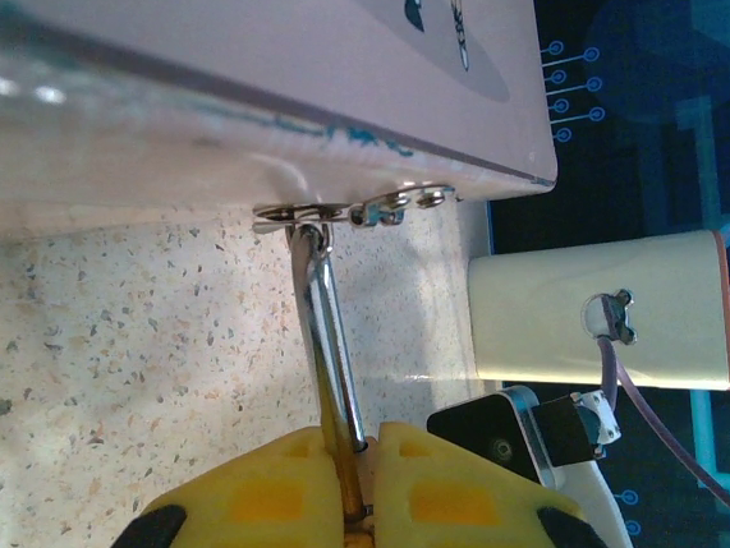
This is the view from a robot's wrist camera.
distance the spot at pixel <523, 348> to the shackle near <329, 334> = 16.0 in
the shackle near <329, 334> camera depth = 3.2 in
sensor-to-spot at pixel <366, 184> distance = 3.0 in
estimated depth of the spot at pixel <670, 40> = 22.4 in
the spot at pixel <533, 487> distance from viewpoint = 2.7 in
the spot at pixel <523, 348> depth from viewpoint = 17.9 in
